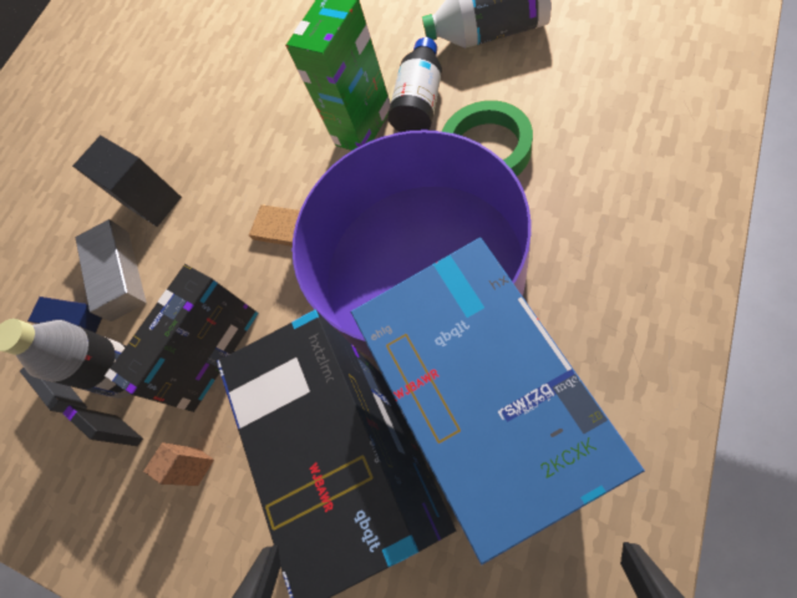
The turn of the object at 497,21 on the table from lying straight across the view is 9 deg.
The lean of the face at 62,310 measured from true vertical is 90 deg.
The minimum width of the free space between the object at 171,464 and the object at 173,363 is 40 mm.
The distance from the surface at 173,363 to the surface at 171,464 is 93 mm.
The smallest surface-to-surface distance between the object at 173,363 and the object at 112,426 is 50 mm.
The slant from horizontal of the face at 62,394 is 89 deg.
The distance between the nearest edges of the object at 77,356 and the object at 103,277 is 43 mm.
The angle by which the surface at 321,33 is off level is 0 deg.
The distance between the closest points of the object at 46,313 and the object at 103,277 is 6 mm.
